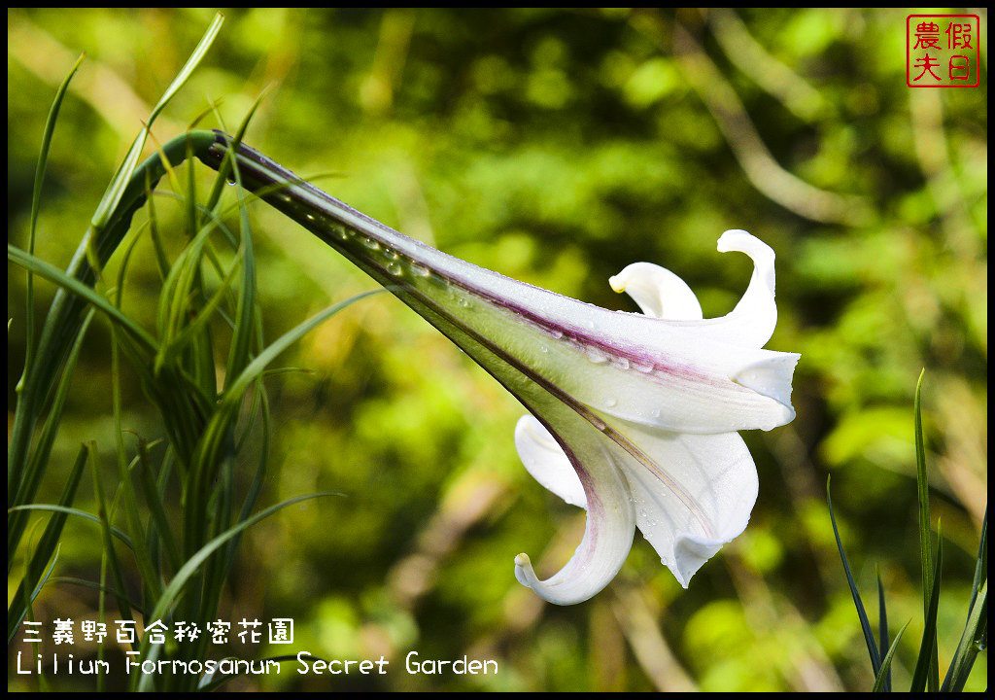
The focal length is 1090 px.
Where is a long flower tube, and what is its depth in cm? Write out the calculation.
Pixel: (593, 381)
Endpoints: (220, 137), (752, 486)
Span in the image = sqrt((752 - 220)^2 + (486 - 137)^2) = 636 px
True span: about 15.3 cm
Distance from the camera = focal length * true span / span in the image = 1090 * 15.3 / 636 = 26.2 cm
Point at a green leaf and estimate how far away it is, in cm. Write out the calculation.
Pixel: (34, 217)
Endpoints: (18, 390), (82, 55)
Span in the image = sqrt((82 - 18)^2 + (390 - 55)^2) = 341 px
True span: about 7.6 cm
Distance from the camera = focal length * true span / span in the image = 1090 * 7.6 / 341 = 24.3 cm
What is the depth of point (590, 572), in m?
0.271
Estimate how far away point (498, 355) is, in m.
0.251
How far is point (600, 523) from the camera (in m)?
0.275
